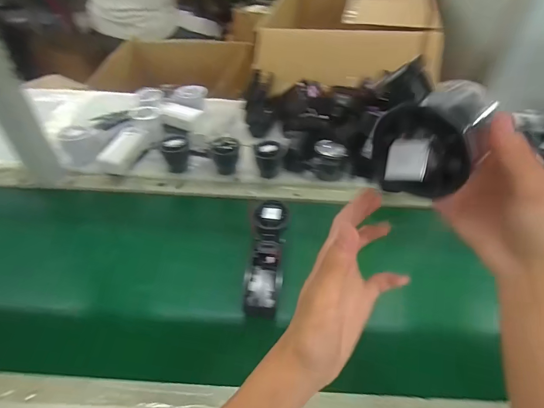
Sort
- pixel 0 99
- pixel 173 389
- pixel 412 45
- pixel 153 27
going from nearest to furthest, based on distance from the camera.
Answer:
1. pixel 173 389
2. pixel 0 99
3. pixel 412 45
4. pixel 153 27

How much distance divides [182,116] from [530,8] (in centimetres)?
74.4

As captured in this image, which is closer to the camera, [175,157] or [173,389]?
[173,389]

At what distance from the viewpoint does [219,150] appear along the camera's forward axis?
579 mm

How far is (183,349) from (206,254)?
0.139 metres

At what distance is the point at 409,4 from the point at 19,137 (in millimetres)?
991

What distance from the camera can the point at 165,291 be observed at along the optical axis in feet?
1.606

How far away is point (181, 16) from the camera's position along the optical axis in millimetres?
1619

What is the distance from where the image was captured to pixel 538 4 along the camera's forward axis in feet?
2.246

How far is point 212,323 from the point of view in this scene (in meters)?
0.514

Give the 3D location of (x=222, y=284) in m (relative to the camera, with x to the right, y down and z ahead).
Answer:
(-0.077, 0.126, 0.529)

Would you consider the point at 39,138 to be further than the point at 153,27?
No

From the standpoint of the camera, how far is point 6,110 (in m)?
0.489

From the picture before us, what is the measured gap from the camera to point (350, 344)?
10.31 inches

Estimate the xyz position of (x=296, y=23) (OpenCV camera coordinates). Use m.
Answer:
(0.078, -0.574, 1.074)

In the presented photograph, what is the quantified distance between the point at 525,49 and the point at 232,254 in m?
0.764

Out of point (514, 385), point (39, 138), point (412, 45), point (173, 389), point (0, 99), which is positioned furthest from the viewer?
point (412, 45)

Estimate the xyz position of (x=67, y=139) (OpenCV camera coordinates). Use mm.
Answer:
(-350, -110, 578)

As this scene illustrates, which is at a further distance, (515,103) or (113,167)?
(515,103)

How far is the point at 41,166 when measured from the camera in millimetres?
569

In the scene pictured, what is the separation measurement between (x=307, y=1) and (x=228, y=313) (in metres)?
1.006

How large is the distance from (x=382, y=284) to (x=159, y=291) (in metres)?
0.325

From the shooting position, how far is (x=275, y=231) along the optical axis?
0.494 m
